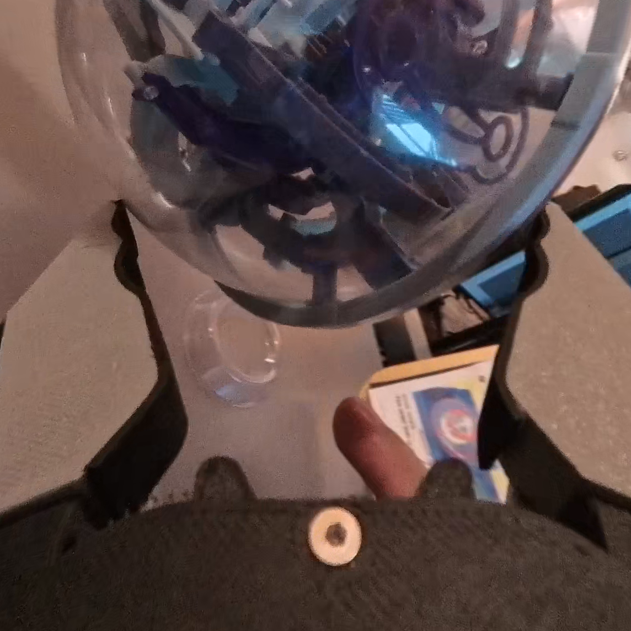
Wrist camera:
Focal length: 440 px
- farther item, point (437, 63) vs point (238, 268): point (238, 268)
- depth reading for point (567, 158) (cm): 8.3
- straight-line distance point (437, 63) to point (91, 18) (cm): 7.8
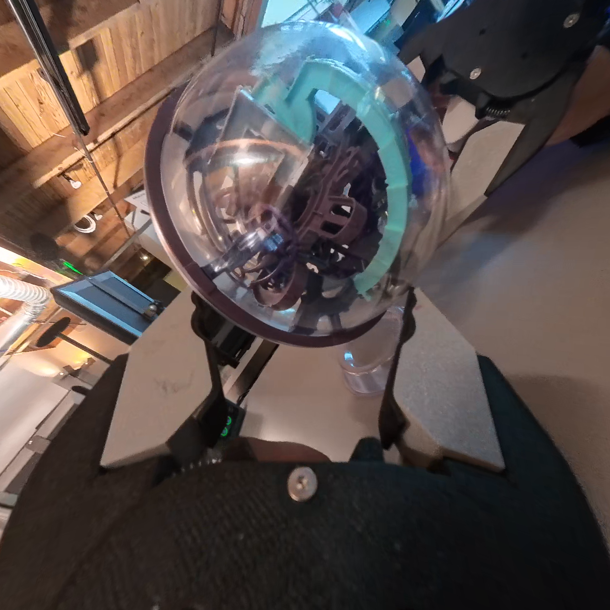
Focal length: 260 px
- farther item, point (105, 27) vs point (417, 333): point (105, 27)
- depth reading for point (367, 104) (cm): 10.3
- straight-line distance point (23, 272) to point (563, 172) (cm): 564.7
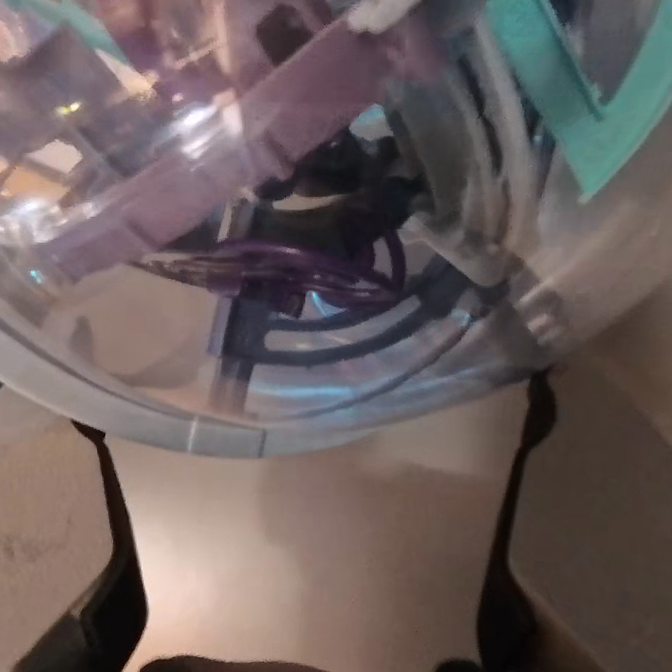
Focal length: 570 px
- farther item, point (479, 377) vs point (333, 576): point (333, 576)
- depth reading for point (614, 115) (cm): 6.8
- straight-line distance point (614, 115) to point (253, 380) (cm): 5.7
